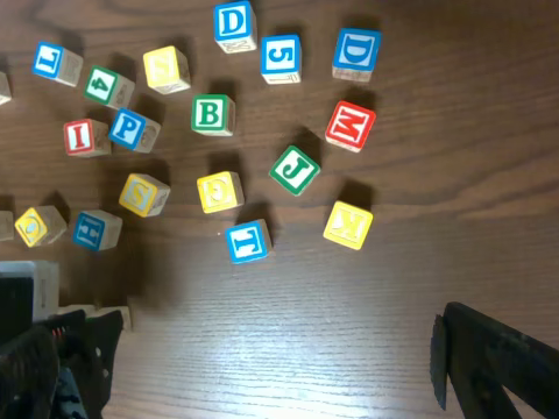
Which sits closer to the camera, the block at (348, 222) or the wooden cube at (143, 196), in this frame? Answer: the block
Could you tell me the width of the wooden cube at (143, 196)? Answer: 39 mm
is the block at (348, 222) thinner than 10 mm across
(Y/N) Answer: N
Do you know how wide the yellow-faced cube at (219, 186) is? Answer: 34 mm
Need depth of the yellow-faced cube at (219, 186) from the camera. Answer: 316 mm
